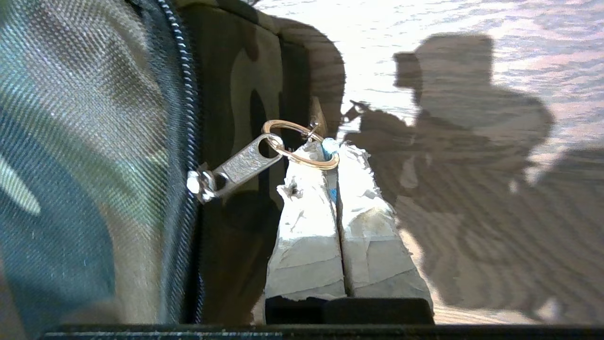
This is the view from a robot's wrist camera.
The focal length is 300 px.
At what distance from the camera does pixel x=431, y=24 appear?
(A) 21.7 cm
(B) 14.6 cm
A
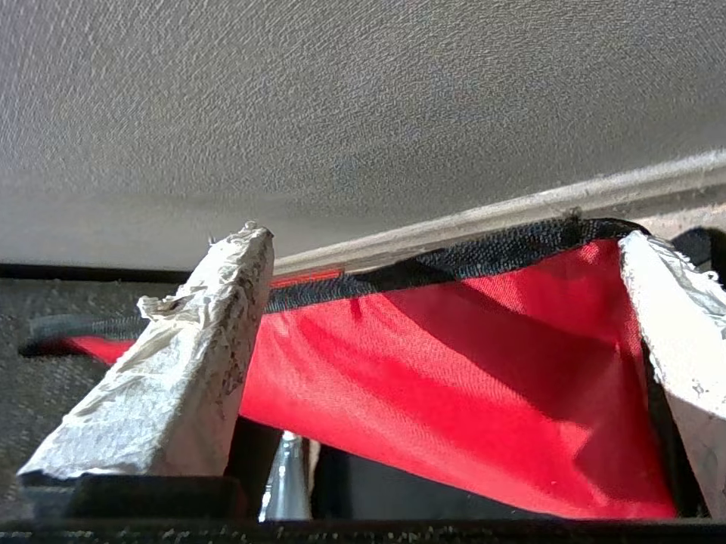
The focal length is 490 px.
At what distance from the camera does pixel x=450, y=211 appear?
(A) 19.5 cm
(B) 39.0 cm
B
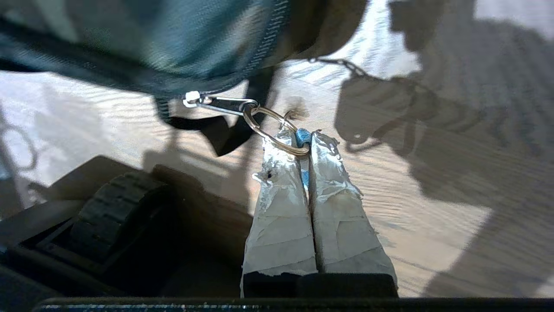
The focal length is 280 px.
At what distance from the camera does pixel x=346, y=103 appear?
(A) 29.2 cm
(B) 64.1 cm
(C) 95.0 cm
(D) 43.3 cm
A
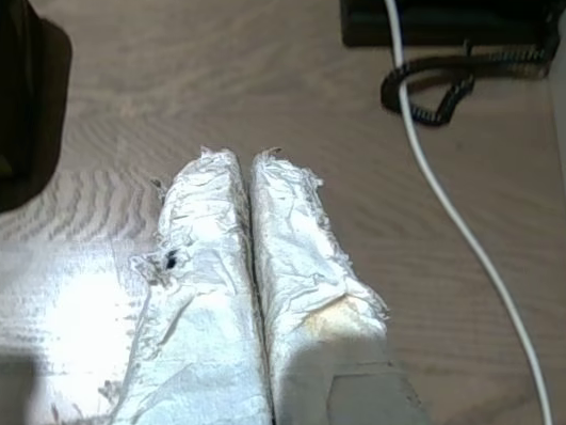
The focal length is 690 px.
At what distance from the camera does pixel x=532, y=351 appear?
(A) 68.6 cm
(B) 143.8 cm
A
